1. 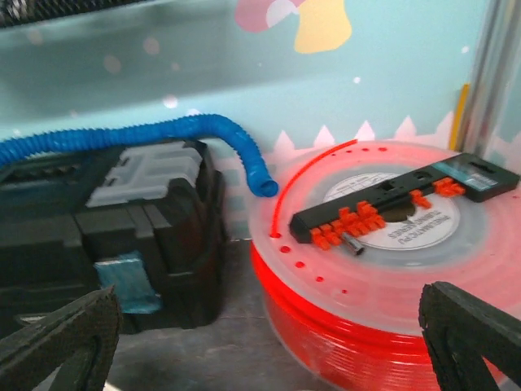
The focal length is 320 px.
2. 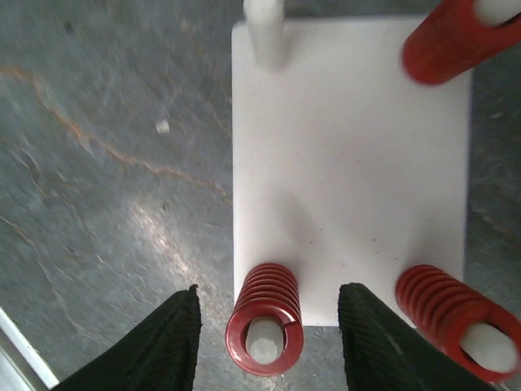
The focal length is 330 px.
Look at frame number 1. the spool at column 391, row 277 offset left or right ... 11 cm to the right
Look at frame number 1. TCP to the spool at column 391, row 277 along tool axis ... 15 cm
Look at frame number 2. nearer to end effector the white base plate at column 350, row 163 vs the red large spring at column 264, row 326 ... the red large spring
